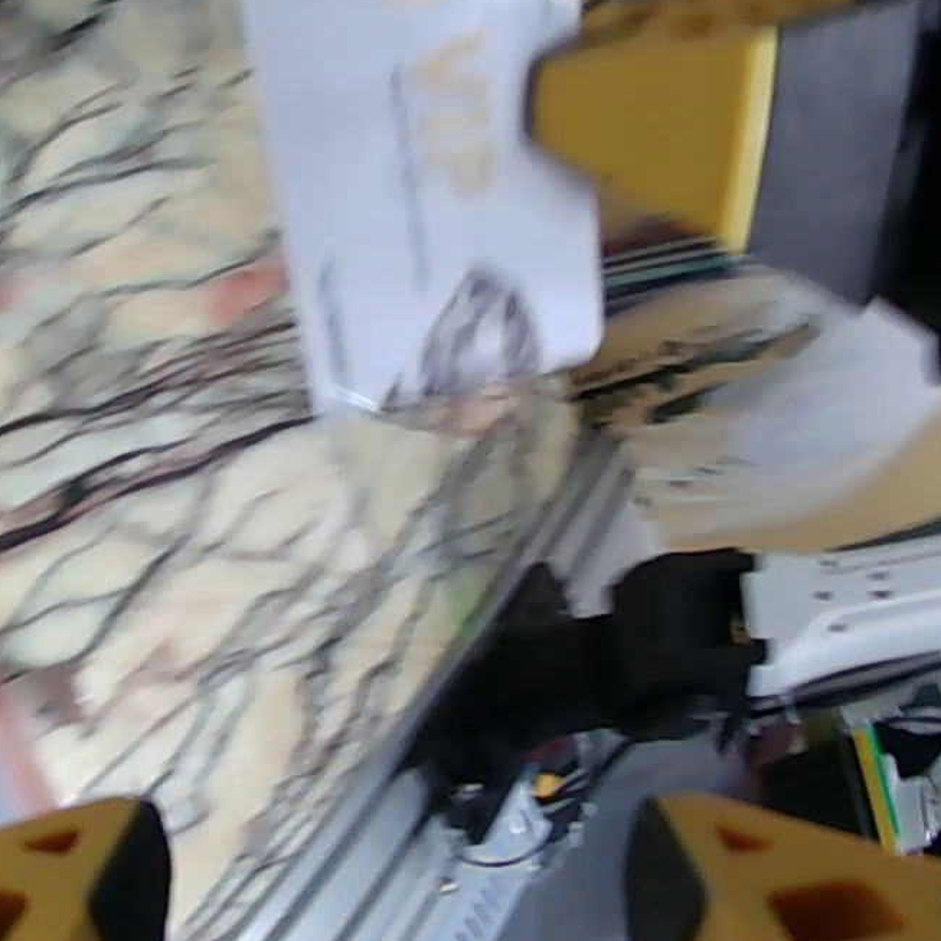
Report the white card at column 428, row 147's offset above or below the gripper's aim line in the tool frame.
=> 45 millimetres up
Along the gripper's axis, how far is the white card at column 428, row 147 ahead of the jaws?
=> about 85 millimetres
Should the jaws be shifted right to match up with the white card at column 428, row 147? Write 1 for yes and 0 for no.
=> 1
